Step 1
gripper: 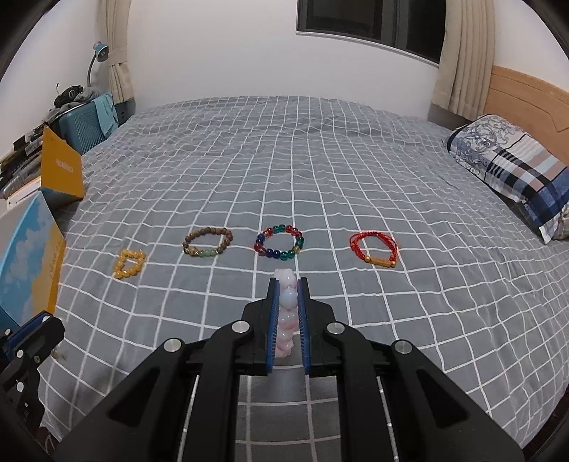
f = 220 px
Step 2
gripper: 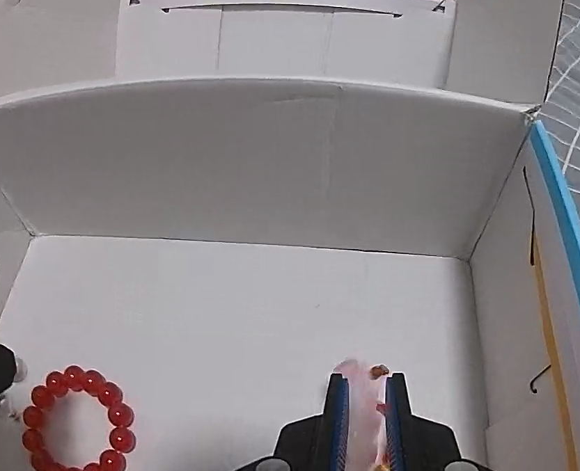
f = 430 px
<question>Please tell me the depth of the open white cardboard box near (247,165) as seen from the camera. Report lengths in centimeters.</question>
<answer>Approx. 23.2 centimetres</answer>
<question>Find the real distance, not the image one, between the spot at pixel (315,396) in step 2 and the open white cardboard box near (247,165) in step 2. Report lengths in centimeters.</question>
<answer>Approx. 13.0 centimetres</answer>
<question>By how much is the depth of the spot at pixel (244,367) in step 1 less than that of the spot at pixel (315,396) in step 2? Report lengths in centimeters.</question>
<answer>15.7 centimetres</answer>
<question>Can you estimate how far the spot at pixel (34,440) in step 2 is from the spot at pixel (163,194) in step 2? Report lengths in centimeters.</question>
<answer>Approx. 16.8 centimetres</answer>
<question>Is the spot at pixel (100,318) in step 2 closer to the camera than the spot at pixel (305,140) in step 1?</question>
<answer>Yes</answer>
